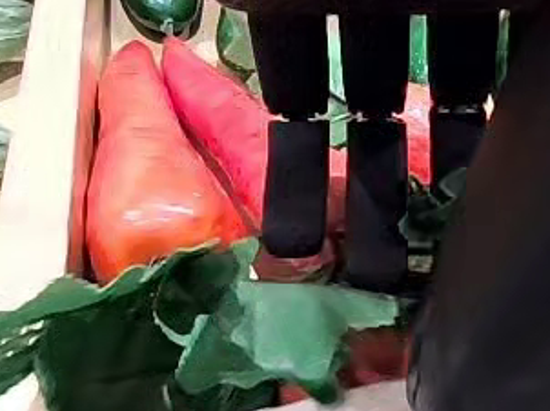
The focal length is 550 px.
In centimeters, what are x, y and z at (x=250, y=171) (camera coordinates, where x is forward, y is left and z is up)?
(17.8, 0.7, 1.0)

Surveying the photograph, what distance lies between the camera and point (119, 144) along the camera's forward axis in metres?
0.174

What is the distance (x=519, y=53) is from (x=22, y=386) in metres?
0.111

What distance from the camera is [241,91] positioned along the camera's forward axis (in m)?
0.209

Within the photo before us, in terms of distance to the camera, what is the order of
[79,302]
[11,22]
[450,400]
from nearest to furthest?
[450,400] < [79,302] < [11,22]

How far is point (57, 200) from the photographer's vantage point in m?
0.155

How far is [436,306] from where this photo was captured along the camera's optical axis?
8.1cm

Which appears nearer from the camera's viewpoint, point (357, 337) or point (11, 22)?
point (357, 337)

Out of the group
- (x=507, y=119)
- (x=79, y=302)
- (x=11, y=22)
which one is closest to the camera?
(x=507, y=119)

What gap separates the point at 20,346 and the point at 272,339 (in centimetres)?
4.6

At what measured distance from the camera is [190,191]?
15.7 centimetres

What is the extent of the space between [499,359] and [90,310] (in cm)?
8.7

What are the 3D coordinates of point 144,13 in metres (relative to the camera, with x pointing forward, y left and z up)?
(0.251, 0.054, 0.082)

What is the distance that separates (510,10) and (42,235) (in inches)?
4.62

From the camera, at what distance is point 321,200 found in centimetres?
12.4

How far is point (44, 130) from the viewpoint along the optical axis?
0.172 meters

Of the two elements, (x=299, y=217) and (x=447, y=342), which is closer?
(x=447, y=342)

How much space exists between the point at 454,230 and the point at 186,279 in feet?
0.241

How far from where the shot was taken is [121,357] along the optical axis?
131mm

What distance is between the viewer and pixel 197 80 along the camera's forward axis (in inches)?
8.36

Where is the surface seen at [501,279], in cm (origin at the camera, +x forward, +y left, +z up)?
(6.3, -2.7, -0.9)

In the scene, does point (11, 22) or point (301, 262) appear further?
point (11, 22)
